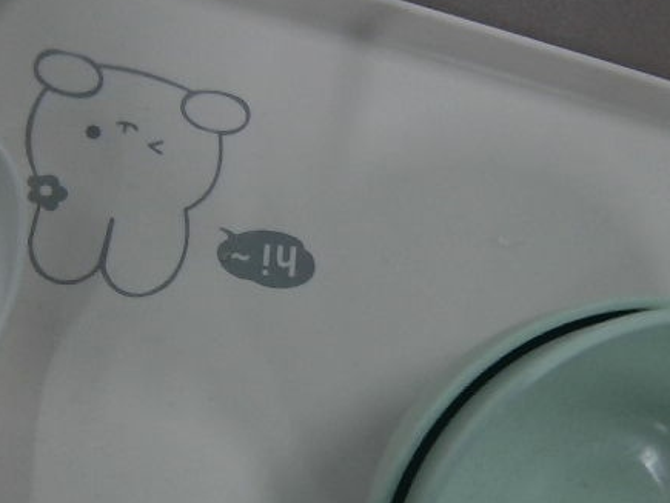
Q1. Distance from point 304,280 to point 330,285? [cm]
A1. approx 0.8cm

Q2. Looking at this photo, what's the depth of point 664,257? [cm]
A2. It's roughly 22.7cm from the lens.

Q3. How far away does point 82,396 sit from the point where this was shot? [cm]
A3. About 19.9cm from the camera.

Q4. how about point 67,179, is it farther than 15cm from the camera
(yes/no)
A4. yes

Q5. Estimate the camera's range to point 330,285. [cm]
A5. Close to 21.0cm.

